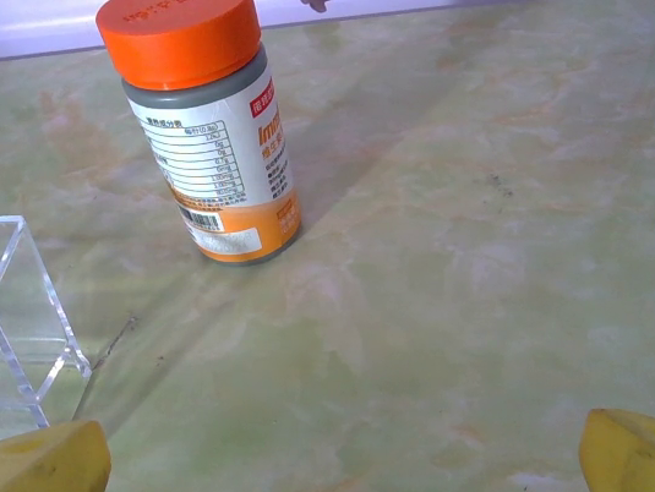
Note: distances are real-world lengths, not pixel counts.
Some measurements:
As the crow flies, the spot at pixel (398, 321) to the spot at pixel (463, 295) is 3 cm.
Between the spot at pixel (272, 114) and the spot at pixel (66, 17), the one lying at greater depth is the spot at pixel (66, 17).
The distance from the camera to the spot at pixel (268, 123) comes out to 18 cm.
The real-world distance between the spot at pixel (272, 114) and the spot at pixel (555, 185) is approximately 15 cm.
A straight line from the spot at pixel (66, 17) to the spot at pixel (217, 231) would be 33 cm long.
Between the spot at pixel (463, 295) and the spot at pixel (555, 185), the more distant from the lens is the spot at pixel (555, 185).
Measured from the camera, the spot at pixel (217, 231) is 20 cm away.
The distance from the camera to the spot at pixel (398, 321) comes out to 19 cm.
